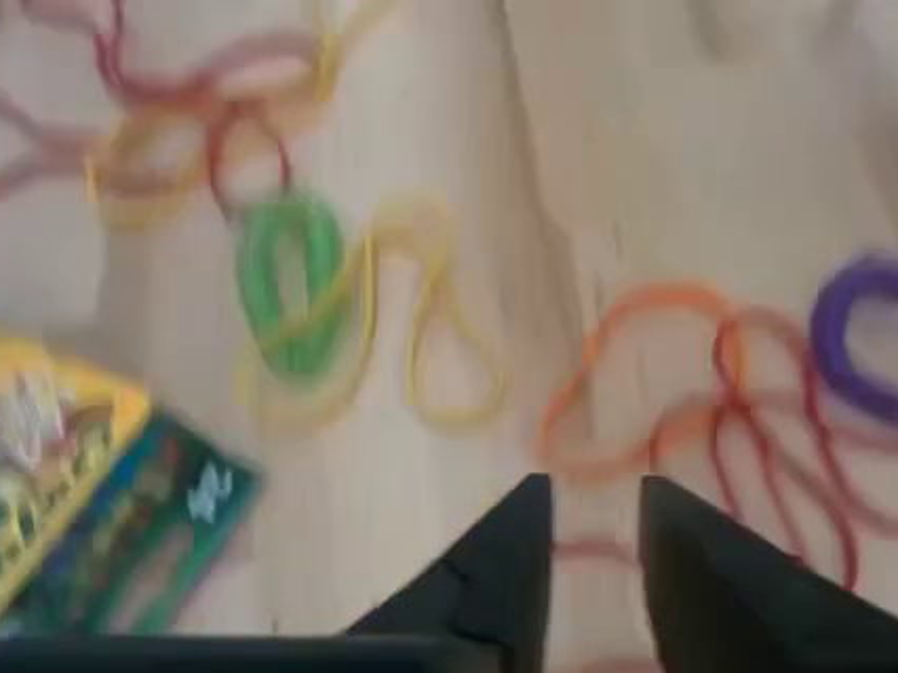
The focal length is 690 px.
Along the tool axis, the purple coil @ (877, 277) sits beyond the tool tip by eleven centimetres.
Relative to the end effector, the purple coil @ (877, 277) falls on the right.
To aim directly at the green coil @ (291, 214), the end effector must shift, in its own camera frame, up.
